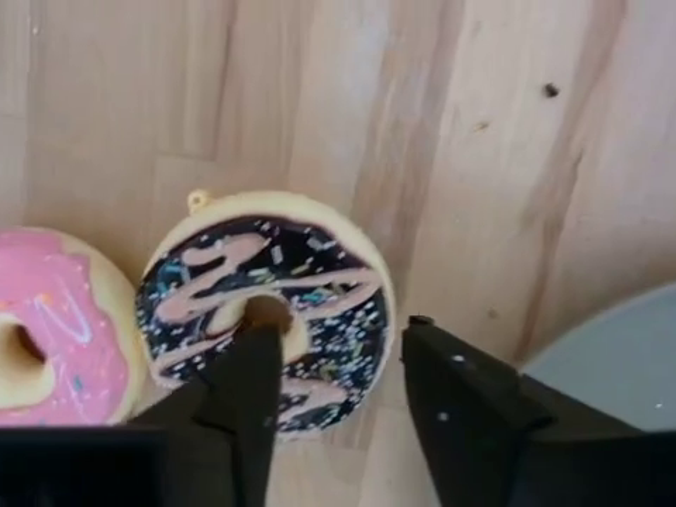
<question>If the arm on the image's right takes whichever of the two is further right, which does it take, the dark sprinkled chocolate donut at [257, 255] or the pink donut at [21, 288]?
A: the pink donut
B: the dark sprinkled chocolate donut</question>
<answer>B: the dark sprinkled chocolate donut</answer>
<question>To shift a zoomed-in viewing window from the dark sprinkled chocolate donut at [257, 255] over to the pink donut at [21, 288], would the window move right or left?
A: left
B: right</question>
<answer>A: left</answer>
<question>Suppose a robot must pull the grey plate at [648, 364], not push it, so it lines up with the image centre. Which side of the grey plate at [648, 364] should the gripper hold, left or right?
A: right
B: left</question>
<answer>B: left</answer>
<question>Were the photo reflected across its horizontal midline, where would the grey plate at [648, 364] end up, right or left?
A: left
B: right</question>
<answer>B: right</answer>
